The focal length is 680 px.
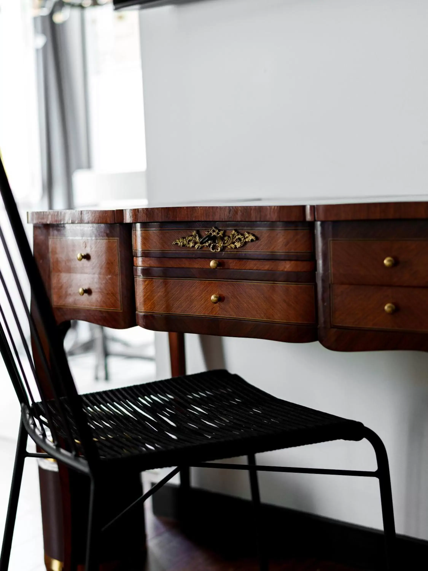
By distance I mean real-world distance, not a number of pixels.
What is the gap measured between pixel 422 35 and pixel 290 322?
646 mm

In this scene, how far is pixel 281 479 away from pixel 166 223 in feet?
2.46

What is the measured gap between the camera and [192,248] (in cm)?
117

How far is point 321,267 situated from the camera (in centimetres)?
105

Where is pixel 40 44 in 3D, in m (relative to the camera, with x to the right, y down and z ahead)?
(-0.85, -1.19, 3.34)

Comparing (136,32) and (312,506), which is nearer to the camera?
(312,506)

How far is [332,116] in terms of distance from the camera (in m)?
1.44

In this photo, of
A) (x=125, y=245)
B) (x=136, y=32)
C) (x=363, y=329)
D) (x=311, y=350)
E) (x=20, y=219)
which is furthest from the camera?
(x=136, y=32)

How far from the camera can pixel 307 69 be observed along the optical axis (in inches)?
57.6

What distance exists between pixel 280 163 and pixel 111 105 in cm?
207

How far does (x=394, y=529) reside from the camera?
1.03 metres

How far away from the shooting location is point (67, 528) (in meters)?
1.38

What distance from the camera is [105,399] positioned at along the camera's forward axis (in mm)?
1190

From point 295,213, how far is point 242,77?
0.62 meters

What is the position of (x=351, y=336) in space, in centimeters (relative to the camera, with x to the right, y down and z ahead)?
(21, 8, 105)

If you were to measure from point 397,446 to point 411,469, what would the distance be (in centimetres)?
5

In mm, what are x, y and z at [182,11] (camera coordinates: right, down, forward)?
(-76, -648, 1610)

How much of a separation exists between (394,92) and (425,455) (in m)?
0.74

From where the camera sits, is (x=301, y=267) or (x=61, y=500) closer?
(x=301, y=267)

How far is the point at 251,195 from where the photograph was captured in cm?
157

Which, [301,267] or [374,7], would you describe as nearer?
[301,267]

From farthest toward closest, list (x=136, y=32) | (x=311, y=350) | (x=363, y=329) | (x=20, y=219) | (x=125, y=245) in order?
(x=136, y=32) → (x=311, y=350) → (x=125, y=245) → (x=363, y=329) → (x=20, y=219)

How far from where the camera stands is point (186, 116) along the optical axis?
5.39ft
